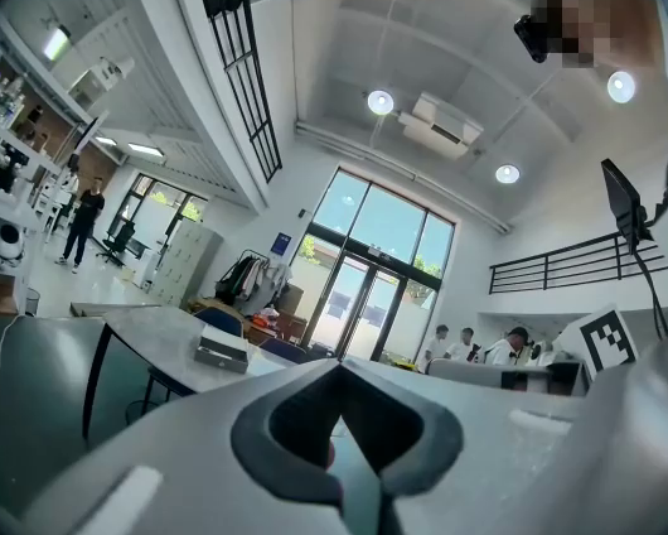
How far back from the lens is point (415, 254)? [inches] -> 168.3
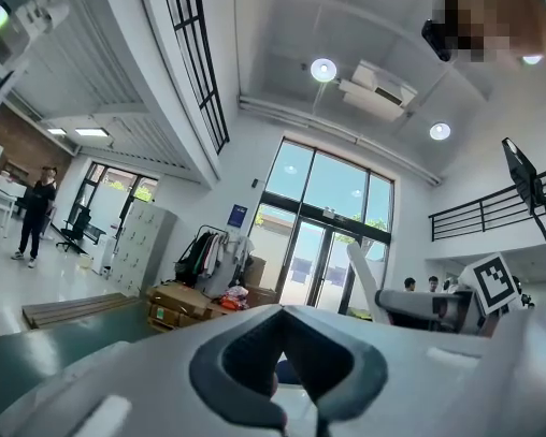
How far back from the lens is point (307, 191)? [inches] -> 146.3
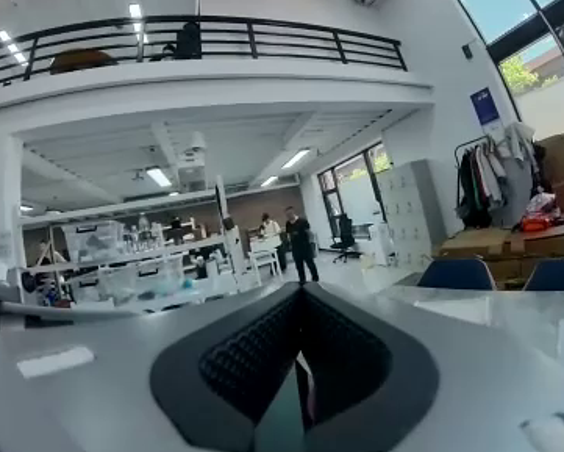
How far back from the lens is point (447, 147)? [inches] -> 112.4
